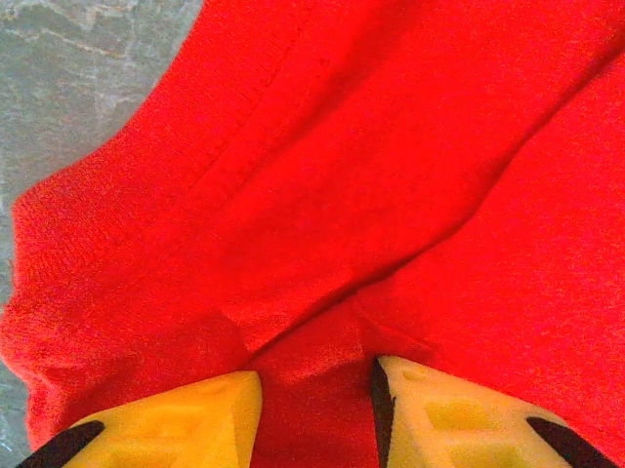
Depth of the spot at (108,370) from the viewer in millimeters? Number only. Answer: 91
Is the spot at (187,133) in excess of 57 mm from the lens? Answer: yes
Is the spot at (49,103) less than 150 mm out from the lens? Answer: yes
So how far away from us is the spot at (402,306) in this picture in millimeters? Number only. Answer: 88
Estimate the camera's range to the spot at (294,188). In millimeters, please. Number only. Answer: 82
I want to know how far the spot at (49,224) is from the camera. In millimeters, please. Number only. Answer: 82
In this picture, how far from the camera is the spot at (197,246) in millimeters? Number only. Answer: 85
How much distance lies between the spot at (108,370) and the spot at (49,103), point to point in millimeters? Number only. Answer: 61
